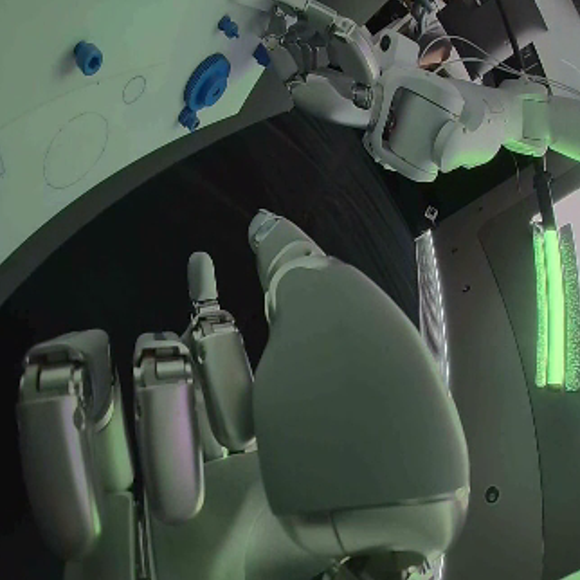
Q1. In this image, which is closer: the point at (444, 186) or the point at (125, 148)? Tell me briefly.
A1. The point at (125, 148), by the look of it.

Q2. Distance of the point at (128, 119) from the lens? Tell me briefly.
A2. 6.9 inches or so.

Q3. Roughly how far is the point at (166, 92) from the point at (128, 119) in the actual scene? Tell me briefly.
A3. I'd say 1.8 inches.

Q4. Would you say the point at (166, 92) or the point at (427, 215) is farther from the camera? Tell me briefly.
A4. That's the point at (427, 215).

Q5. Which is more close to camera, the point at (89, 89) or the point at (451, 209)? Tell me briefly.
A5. The point at (89, 89).

